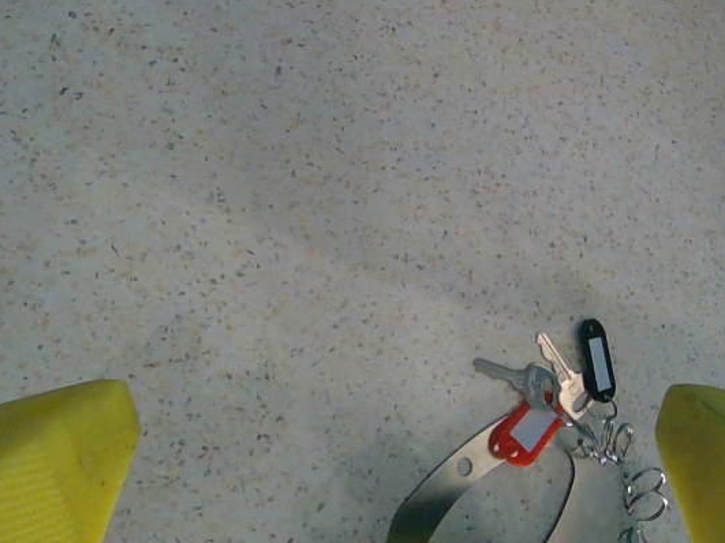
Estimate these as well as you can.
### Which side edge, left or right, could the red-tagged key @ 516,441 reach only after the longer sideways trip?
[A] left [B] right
A

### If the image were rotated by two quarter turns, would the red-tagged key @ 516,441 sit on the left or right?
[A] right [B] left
B

